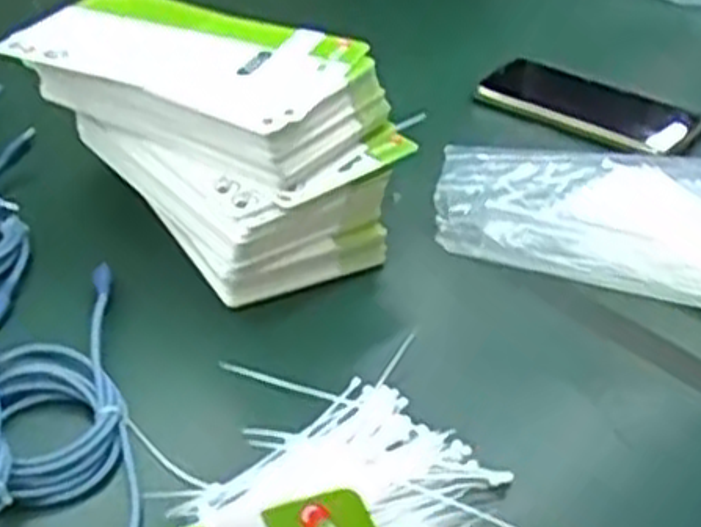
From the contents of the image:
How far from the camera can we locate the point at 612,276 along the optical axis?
1.966 ft

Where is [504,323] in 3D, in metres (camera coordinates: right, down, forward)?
(0.084, 0.033, 0.566)

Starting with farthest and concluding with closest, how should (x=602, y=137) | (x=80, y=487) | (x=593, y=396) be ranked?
1. (x=602, y=137)
2. (x=593, y=396)
3. (x=80, y=487)

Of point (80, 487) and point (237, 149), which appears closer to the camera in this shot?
point (80, 487)

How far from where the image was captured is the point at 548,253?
0.617 metres

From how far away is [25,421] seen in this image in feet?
1.650

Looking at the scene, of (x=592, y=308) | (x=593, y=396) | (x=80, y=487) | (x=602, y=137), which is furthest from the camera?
(x=602, y=137)

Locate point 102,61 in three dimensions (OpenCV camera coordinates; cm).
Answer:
(-13.2, -10.7, 57.3)

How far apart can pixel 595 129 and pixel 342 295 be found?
0.243 m

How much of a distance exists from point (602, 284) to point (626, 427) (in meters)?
0.112

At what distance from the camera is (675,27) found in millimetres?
986

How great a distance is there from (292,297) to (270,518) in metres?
0.351

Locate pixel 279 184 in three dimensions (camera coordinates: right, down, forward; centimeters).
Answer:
(-3.6, -4.1, 54.8)

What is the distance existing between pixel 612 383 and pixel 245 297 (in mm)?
201

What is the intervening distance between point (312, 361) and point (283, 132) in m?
0.134

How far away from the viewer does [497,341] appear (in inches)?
21.89

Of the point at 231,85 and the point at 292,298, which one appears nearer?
the point at 231,85

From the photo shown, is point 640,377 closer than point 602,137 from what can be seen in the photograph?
Yes

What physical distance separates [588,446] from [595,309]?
10.3 cm

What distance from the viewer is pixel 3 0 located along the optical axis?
6.766ft

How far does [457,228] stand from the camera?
0.637 m

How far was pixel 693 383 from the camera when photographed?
0.526m

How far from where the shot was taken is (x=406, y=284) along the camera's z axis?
59.6 cm
